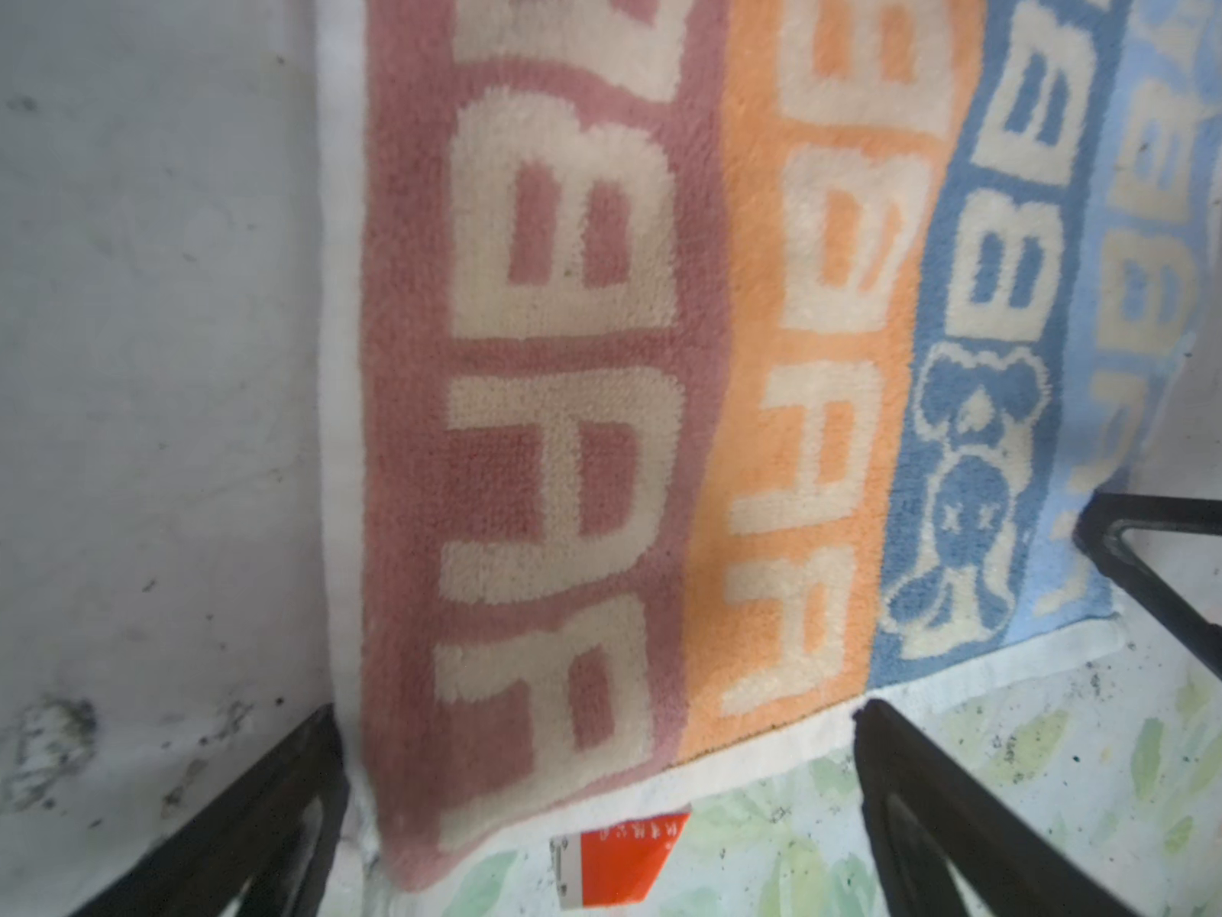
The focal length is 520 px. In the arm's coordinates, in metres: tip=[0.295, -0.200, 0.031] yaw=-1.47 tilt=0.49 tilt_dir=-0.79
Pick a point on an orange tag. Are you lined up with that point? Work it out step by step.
Orange tag: pixel (621, 866)
Spot straight below the gripper: (582, 707)
Error right in the image: about 0.009 m
Error up in the image: about -0.040 m
Image right, in the arm's axes = (cos(yaw), sin(yaw)) = (cos(-1.47), sin(-1.47)) = (0.101, -0.995)
Image up, in the arm's axes = (-sin(yaw), cos(yaw)) = (0.995, 0.101)
Move = error right * image right + error up * image up = 0.009 * (0.101, -0.995) + (-0.040) * (0.995, 0.101) = (-0.039, -0.013) m
New position = tip + move = (0.295, -0.200) + (-0.039, -0.013) = (0.256, -0.213) m
Distance to move = sqrt((-0.039)^2 + (-0.013)^2) = 0.041 m
Lined up (within 0.02 m)? 0.041 >= 0.02, so no
